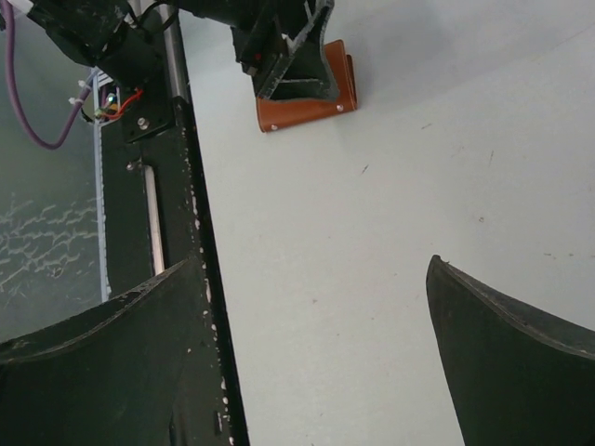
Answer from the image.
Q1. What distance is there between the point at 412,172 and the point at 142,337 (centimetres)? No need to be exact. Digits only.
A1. 31

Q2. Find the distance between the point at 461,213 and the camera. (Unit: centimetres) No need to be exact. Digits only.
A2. 34

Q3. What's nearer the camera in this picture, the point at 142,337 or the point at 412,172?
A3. point at 142,337

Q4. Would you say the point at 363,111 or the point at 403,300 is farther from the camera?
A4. point at 363,111

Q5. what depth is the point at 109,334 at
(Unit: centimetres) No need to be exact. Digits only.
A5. 9

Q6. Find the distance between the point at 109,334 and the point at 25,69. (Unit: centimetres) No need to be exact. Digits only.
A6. 71

